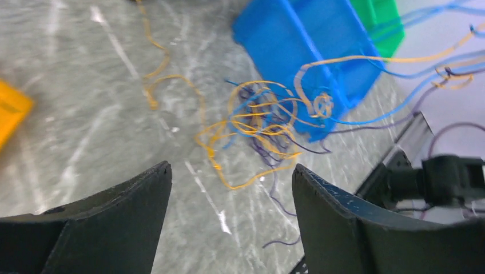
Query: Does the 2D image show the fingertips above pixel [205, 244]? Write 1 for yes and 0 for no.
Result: 1.
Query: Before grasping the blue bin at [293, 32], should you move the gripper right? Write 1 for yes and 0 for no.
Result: 1
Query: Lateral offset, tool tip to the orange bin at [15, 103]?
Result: 18.5 cm to the left, more or less.
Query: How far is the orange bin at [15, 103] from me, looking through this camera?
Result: Its depth is about 20.6 cm.
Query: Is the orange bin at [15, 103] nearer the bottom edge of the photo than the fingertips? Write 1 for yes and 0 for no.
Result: 0.
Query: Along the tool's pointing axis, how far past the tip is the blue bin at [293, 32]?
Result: About 22.6 cm, forward only.
